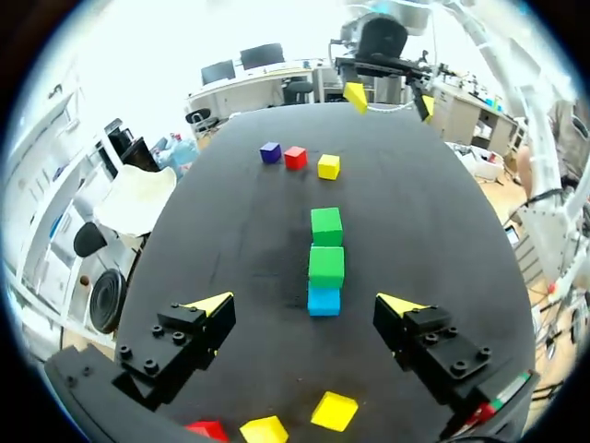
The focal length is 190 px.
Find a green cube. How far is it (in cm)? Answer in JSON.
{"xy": [326, 260], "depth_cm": 17.0}
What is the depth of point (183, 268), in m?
0.245
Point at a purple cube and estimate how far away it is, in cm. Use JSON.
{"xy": [271, 149], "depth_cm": 35.4}
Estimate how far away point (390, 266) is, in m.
0.219
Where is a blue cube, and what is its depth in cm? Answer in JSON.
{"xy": [323, 300], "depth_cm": 17.5}
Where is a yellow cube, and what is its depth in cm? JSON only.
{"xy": [328, 165], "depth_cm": 30.5}
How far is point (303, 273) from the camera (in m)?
0.228
